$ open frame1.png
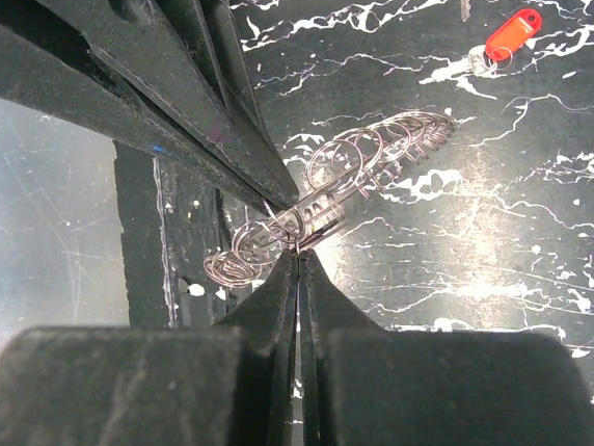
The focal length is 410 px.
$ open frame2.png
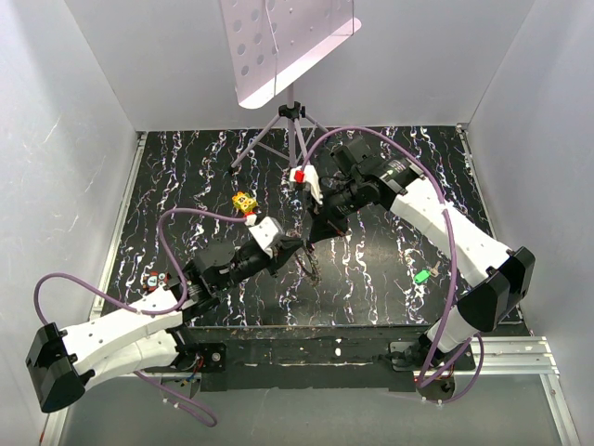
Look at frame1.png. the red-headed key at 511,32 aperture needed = 2.4 cm
